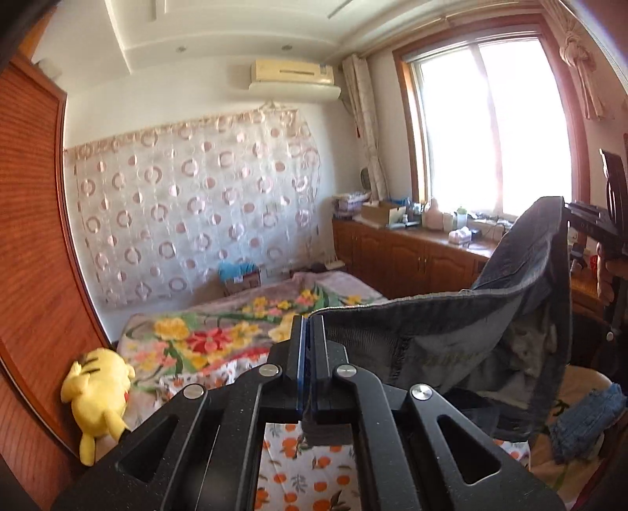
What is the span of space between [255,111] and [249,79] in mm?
328

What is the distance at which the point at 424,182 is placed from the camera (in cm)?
176.1

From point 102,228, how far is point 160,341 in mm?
1208

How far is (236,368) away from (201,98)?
6.356ft

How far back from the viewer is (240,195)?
186.4cm

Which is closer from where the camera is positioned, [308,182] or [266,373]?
[266,373]

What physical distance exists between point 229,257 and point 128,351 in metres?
1.231

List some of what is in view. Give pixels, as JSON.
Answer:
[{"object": "reddish wooden wardrobe", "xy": [31, 235]}, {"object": "dark blue denim pants", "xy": [463, 337]}, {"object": "yellow plush toy", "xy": [98, 388]}]

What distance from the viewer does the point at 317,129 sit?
2.001 meters

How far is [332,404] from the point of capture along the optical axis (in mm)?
66

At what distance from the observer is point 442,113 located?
1422 millimetres

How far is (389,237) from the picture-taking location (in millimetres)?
1695

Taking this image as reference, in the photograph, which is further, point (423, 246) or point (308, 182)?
point (308, 182)

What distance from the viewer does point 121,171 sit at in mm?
1344

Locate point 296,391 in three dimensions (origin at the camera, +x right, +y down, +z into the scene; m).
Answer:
(-0.004, 0.041, 0.071)

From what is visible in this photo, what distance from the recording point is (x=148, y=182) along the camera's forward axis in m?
1.483

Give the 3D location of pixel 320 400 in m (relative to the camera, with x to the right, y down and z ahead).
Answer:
(0.004, 0.043, 0.068)

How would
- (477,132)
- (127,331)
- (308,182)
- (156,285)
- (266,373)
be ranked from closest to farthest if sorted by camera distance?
1. (266,373)
2. (127,331)
3. (477,132)
4. (156,285)
5. (308,182)
